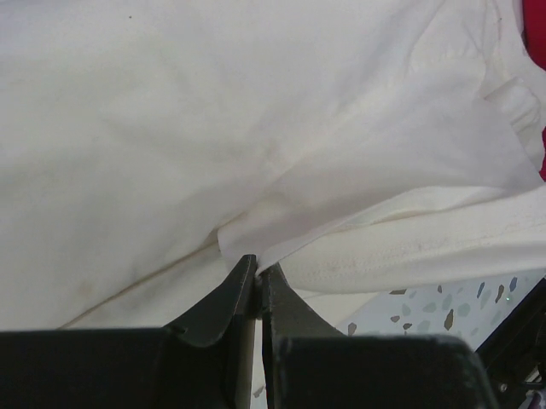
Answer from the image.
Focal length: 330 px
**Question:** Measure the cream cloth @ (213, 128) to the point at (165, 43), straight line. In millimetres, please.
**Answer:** 45 mm

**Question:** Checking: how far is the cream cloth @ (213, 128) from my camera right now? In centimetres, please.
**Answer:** 17.7 cm

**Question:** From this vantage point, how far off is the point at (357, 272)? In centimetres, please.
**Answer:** 15.8 cm

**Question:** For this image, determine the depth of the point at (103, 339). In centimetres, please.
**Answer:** 3.3 cm

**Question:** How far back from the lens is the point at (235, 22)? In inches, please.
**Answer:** 6.7 in

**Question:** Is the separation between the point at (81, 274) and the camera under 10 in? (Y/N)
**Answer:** Y

